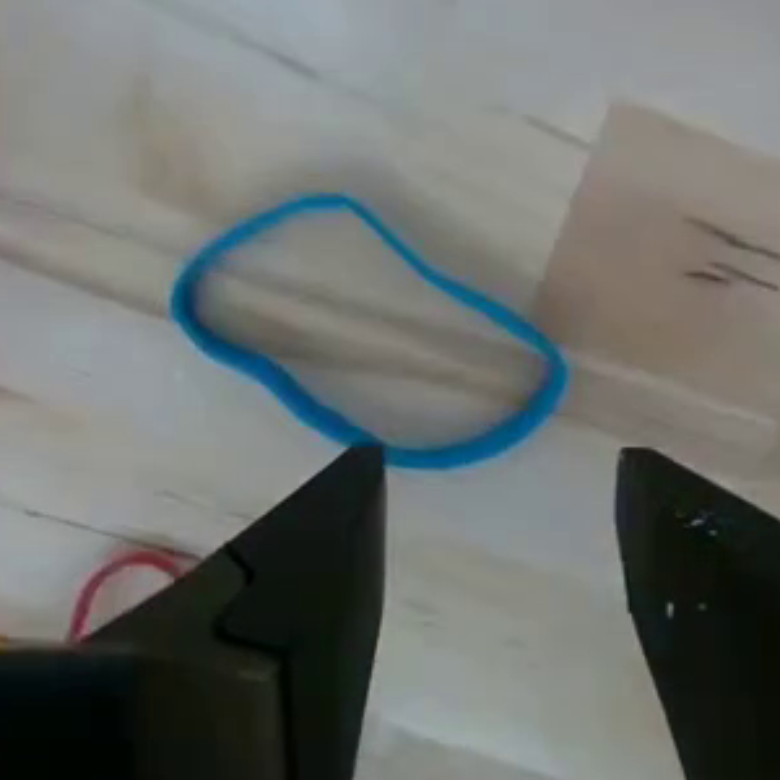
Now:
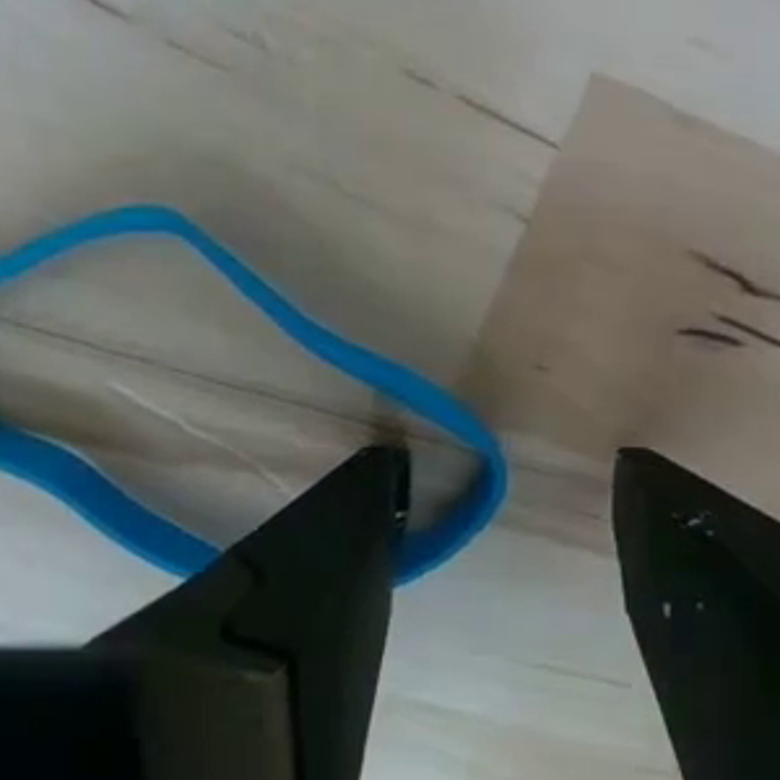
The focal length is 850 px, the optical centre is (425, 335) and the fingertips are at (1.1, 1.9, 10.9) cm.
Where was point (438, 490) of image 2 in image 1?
[516, 389]
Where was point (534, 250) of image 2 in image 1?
[579, 218]
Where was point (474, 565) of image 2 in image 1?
[541, 447]
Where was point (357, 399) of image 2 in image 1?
[464, 322]
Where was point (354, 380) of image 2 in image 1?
[461, 310]
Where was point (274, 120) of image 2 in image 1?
[410, 137]
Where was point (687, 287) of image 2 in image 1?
[688, 242]
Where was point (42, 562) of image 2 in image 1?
[255, 439]
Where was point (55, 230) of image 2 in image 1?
[267, 211]
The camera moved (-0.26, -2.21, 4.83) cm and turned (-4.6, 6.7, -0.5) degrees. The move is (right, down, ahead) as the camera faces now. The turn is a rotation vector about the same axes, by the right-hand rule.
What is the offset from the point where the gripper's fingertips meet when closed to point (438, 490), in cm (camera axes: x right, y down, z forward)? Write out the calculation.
In image 1: (516, 389)
Lens distortion: small
With the camera's turn undone = (516, 389) rotated by (4.6, -6.7, 0.5) degrees = (416, 321)
Shift in y = 321 - 490 = -169 px
Pixels from centre = 321 - 335 = -14 px
Depth = (focal length · move down - pixels from centre · move ahead) / shift = (850 · (-2.21) - (-14) · 4.83) / (-169) = (-1878.5 - (-67.62)) / (-169) = -1810.88 / (-169) = 10.7 cm
Right of the camera = (x - centre x) · depth / focal length = (438 - 425) · 10.7 / 850 = 0.2 cm
Down from the camera = (y - centre y) · depth / focal length = (490 - 335) · 10.7 / 850 = 2.0 cm
Offset = (right, down, depth) - fingertips = (0.2, 2.0, 10.7) - (1.1, 1.9, 10.9) = (-0.9, 0.1, -0.2) cm
Between the fingers? yes
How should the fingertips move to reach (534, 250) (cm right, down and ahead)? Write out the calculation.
In image 1: (579, 218)
Lens distortion: small
With the camera's turn undone = (579, 218) rotated by (4.6, -6.7, 0.5) degrees = (481, 151)
Shift in y = 151 - 250 = -99 px
Pixels from centre = 151 - 335 = -184 px
Depth = (focal length · move down - pixels from centre · move ahead) / shift = (850 · (-2.21) - (-184) · 4.83) / (-99) = (-1878.5 - (-888.72)) / (-99) = -989.78 / (-99) = 10.0 cm
Right of the camera = (x - centre x) · depth / focal length = (534 - 425) · 10.0 / 850 = 1.3 cm
Down from the camera = (y - centre y) · depth / focal length = (250 - 335) · 10.0 / 850 = -1.0 cm
Offset = (right, down, depth) - fingertips = (1.3, -1.0, 10.0) - (1.1, 1.9, 10.9) = (0.2, -2.9, -0.9) cm
Between the fingers? no
